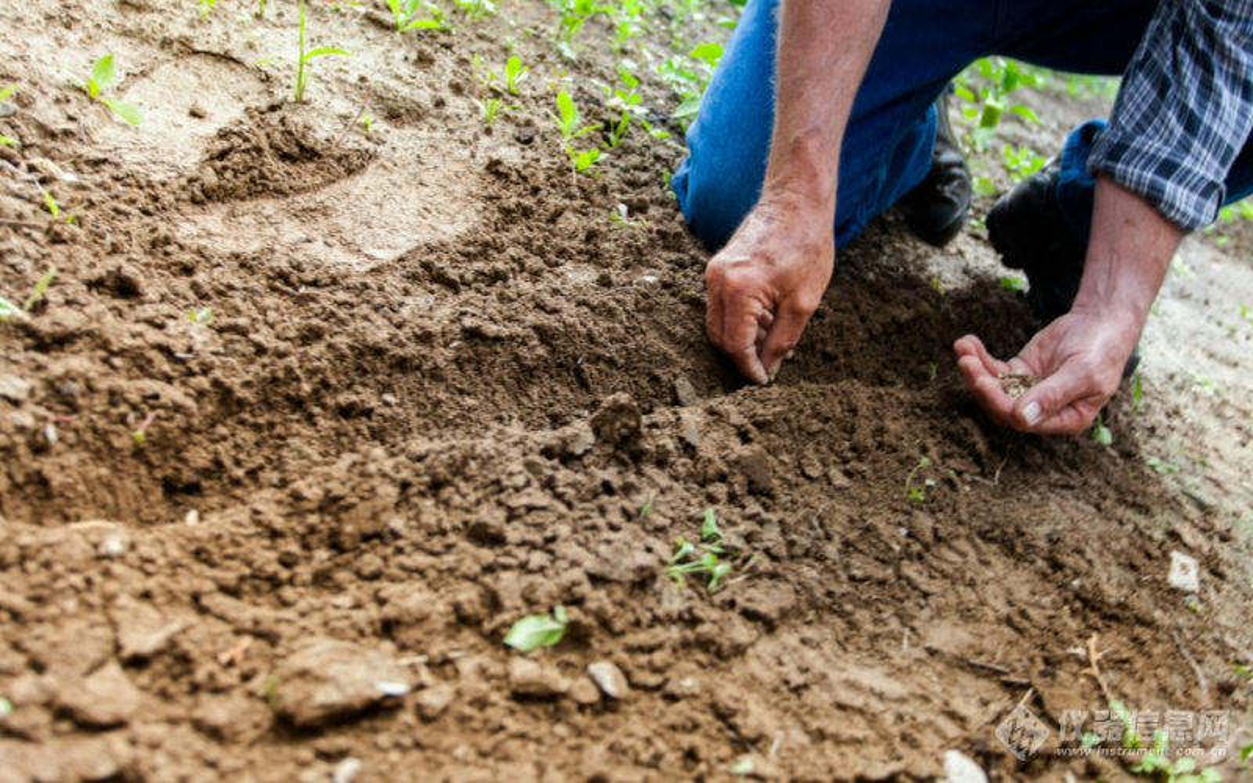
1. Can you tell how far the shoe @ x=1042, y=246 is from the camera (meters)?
0.71
